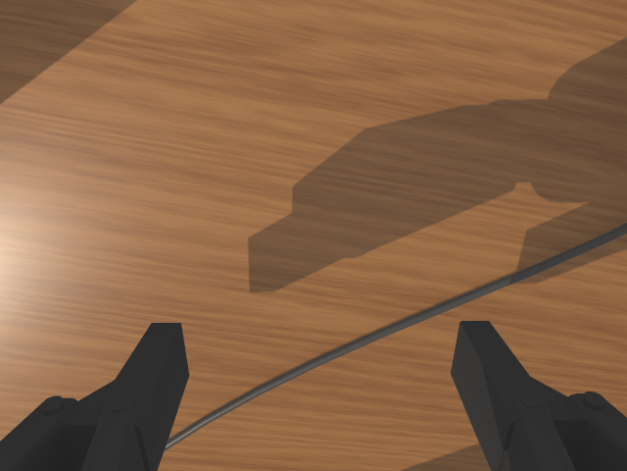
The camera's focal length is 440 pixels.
viewer distance to point <538, 291> (meters) = 0.166
distance from point <198, 384> to point <357, 254> (meters) = 0.084
measured depth of point <198, 384> (meters) = 0.177
